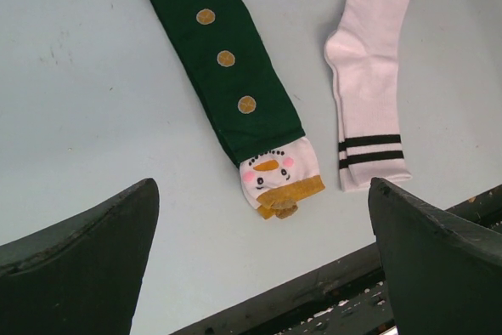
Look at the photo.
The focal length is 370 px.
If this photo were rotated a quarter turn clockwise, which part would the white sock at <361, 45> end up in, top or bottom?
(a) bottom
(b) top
(a) bottom
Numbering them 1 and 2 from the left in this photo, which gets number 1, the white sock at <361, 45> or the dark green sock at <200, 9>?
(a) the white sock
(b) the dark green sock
(b) the dark green sock
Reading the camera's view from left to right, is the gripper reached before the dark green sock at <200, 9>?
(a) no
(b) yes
(a) no
